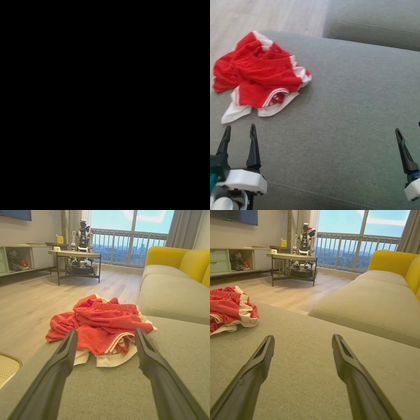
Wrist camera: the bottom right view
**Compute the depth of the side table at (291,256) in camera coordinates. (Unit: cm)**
200.0 centimeters

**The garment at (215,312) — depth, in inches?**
13.5 inches

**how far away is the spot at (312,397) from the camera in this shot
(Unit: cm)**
22.9 centimeters

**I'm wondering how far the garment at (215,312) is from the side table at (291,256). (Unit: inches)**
72.6 inches

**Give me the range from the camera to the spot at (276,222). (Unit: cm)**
302.8 centimeters

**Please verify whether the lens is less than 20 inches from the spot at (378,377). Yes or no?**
Yes

